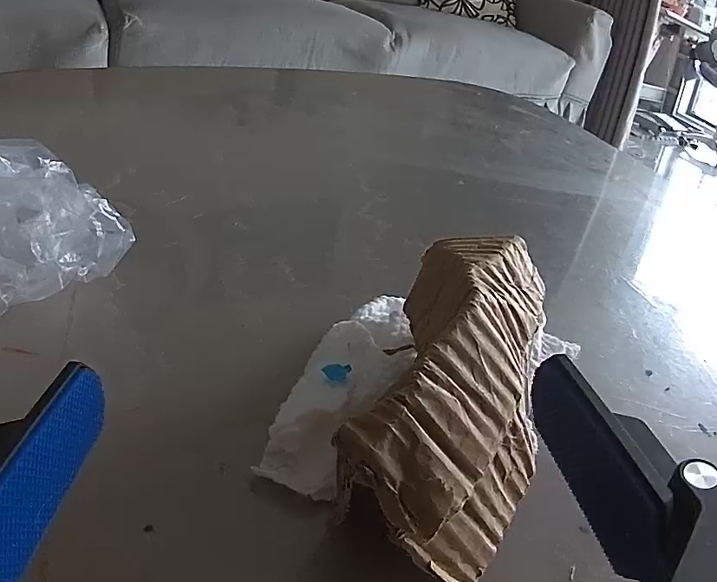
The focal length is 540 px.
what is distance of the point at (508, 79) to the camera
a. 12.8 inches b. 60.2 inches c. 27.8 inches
b
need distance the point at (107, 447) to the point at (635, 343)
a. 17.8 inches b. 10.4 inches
b
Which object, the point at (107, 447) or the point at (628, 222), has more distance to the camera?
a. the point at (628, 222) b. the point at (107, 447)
a
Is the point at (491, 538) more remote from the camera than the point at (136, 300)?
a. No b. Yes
a
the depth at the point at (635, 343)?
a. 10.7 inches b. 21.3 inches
a
